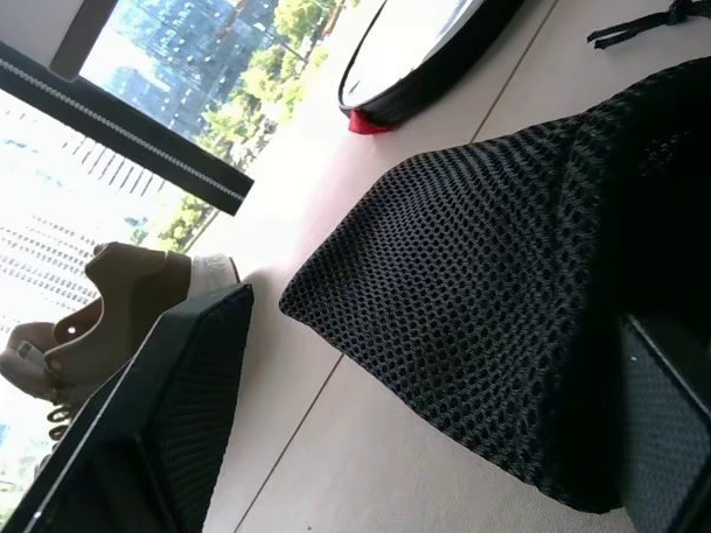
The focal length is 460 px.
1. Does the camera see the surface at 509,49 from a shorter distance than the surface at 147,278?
yes
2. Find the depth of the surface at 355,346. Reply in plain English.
Estimated at 5.8 in.
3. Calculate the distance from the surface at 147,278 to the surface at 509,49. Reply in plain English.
Looks like 10.1 in.
